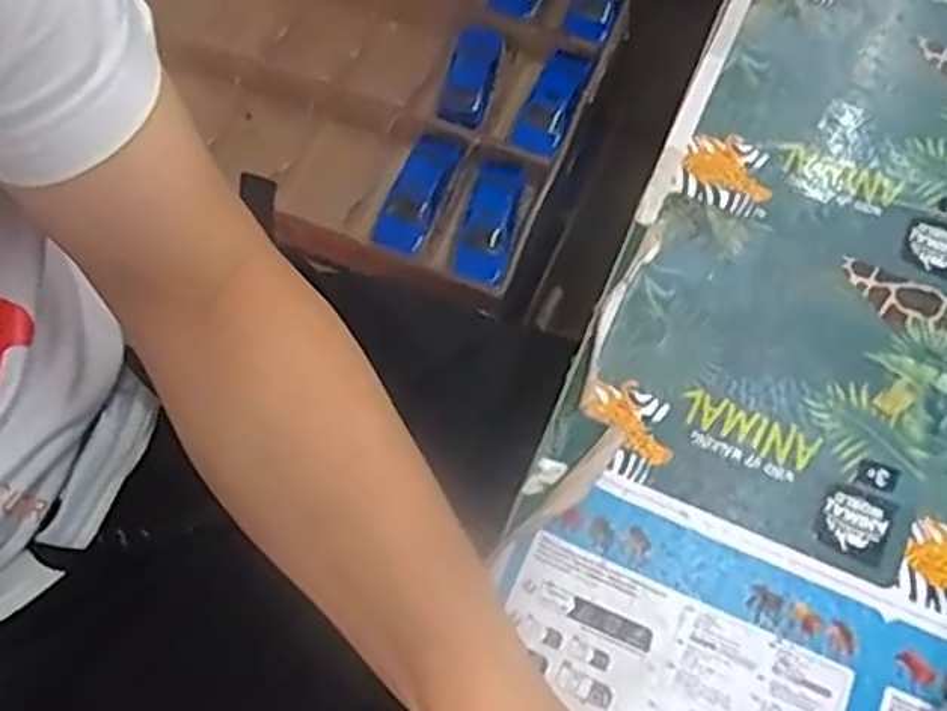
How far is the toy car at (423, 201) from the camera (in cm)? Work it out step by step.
Edge pixels: (443, 136), (390, 249)
True size ≈ 11.6 cm
Size in pixels = √((443 - 390)² + (249 - 136)²) = 125 px
Focal length ≈ 930 px
Depth = focal length × true size / size in pixels = 930 × 11.6 / 125 = 86.3 cm
